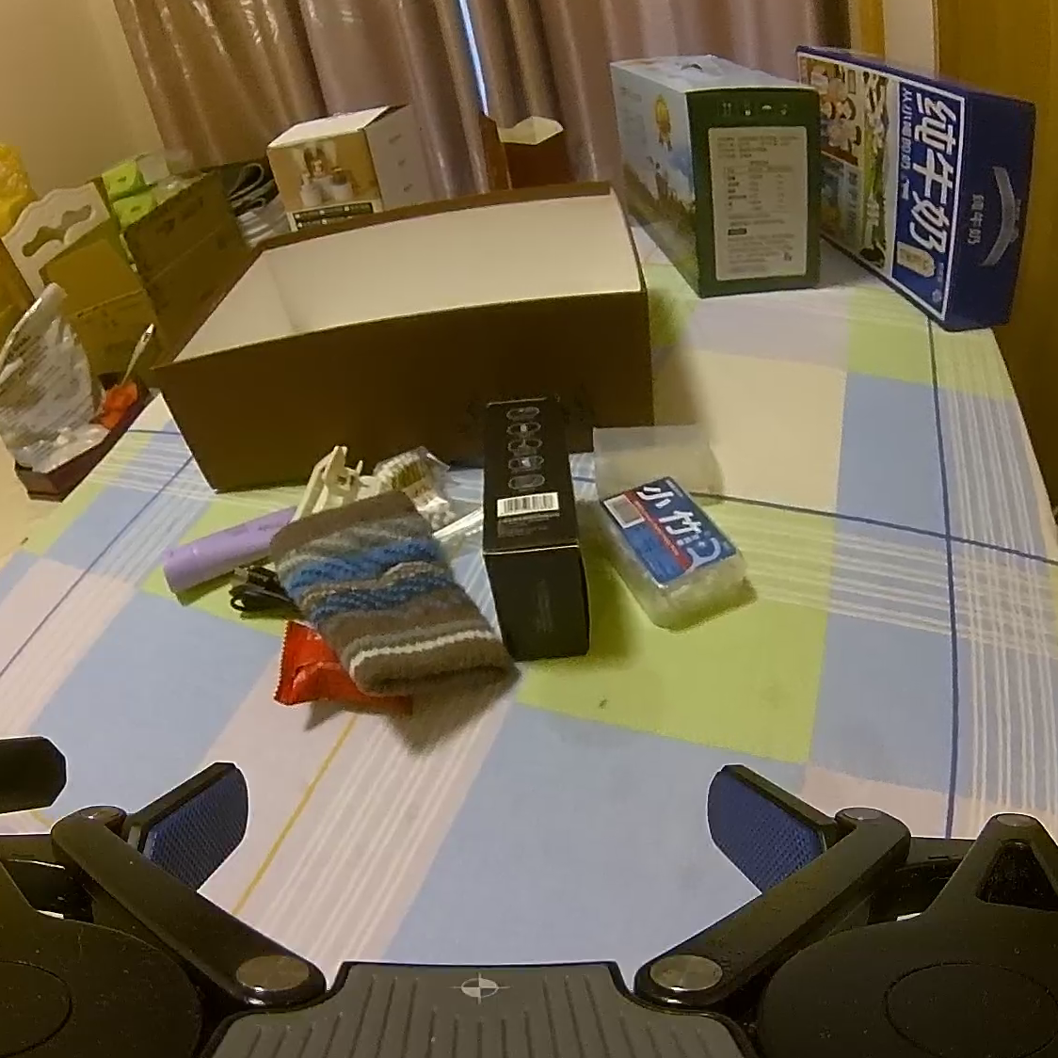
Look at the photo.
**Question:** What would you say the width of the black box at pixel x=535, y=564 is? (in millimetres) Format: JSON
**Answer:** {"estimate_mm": 43}

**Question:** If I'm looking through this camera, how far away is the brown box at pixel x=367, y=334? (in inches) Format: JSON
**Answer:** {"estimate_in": 16.4}

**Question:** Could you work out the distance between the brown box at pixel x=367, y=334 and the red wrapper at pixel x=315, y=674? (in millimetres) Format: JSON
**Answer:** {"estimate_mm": 215}

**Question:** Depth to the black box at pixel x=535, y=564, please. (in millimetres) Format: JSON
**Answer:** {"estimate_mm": 318}

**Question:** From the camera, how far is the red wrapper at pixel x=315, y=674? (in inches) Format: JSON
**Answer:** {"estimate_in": 13.9}

